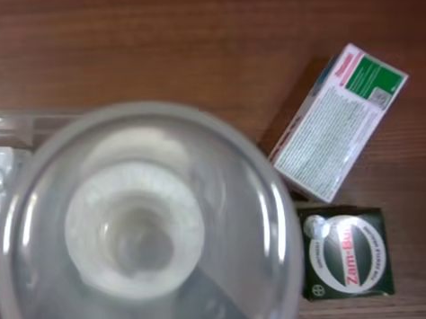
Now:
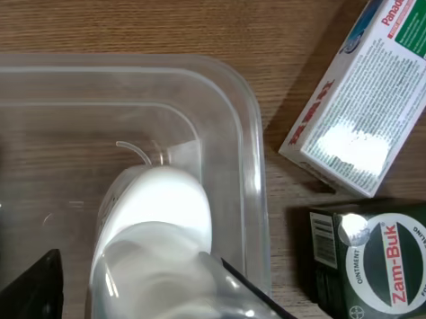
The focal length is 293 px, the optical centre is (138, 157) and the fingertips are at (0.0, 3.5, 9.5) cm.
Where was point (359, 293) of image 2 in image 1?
[320, 275]
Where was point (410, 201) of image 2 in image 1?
[362, 208]
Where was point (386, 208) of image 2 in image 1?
[341, 212]
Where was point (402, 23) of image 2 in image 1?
[350, 75]
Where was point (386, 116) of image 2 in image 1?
[339, 142]
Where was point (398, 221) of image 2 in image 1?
[351, 222]
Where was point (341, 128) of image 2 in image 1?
[304, 151]
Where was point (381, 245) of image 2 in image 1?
[338, 239]
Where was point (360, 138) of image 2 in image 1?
[319, 159]
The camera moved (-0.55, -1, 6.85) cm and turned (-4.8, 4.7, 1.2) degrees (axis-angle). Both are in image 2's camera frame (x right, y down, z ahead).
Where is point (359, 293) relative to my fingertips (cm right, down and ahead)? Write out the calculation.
Same point in image 1: (320, 275)
Lens distortion: small
With the camera's turn undone = (320, 275) rotated by (4.8, -4.7, -1.2) degrees = (286, 240)
Disparity in x = 286 - 359 = -73 px
Pixels from centre = 286 - 138 = 148 px
Depth = (focal length × move right - pixels from centre × move ahead) / disparity = (293 × (-0.55) - 148 × 6.85) / (-73) = (-161.15 - 1013.8) / (-73) = -1174.95 / (-73) = 16.1 cm
Right of the camera ≈ 12.4 cm
Down from the camera ≈ 7.6 cm
From the fingertips = (right, down, depth) - fingertips = (12.4, 7.6, 16.1) - (0.0, 3.5, 9.5) = (12.4, 4.1, 6.6) cm
Between the fingers? no
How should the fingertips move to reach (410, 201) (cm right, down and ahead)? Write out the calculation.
Same point in image 1: (362, 208)
Lens distortion: small
With the camera's turn undone = (362, 208) rotated by (4.8, -4.7, -1.2) degrees = (325, 177)
Disparity in x = 325 - 410 = -85 px
Pixels from centre = 325 - 138 = 187 px
Depth = (focal length × move right - pixels from centre × move ahead) / disparity = (293 × (-0.55) - 187 × 6.85) / (-85) = (-161.15 - 1280.95) / (-85) = -1442.1 / (-85) = 17.0 cm
Right of the camera ≈ 16.0 cm
Down from the camera ≈ 2.6 cm
From the fingertips = (right, down, depth) - fingertips = (16.0, 2.6, 17.0) - (0.0, 3.5, 9.5) = (16.0, -0.9, 7.5) cm
Between the fingers? no
